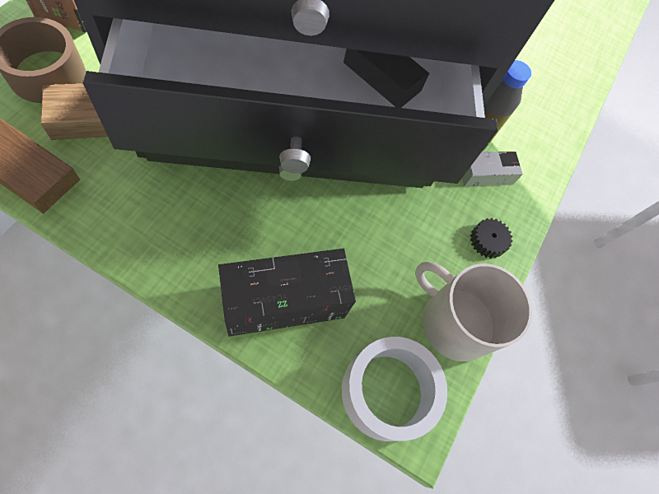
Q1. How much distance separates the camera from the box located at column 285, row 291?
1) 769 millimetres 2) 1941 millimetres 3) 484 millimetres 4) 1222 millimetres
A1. 3)

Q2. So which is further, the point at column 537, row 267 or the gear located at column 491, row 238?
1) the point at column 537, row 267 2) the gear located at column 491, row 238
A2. 1)

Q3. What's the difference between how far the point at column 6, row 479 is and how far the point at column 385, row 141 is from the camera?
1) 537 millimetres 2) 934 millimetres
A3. 1)

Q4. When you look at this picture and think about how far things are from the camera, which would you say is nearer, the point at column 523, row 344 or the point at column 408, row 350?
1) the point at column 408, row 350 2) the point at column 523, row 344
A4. 1)

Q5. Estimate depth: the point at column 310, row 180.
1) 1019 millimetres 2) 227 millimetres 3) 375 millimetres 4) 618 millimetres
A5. 4)

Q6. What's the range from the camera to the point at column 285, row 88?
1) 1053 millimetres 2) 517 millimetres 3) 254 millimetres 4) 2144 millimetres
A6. 2)

